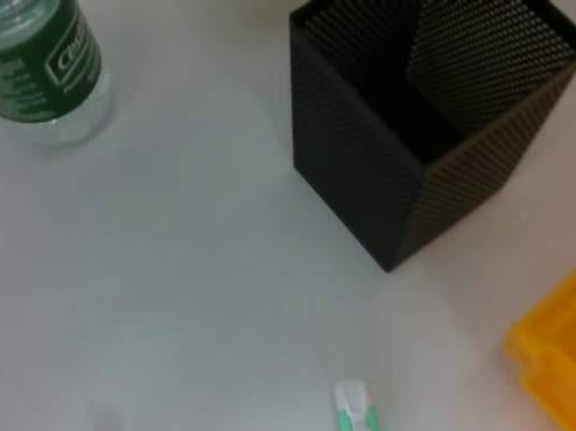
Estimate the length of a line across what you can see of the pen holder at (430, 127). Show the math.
True size ≈ 9.7 cm
Opposite edges: (292, 136), (535, 136)
Size in pixels = 535 - 292 = 243 px
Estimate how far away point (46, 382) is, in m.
0.311
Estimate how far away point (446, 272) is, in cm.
31.4
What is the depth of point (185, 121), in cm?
34.7
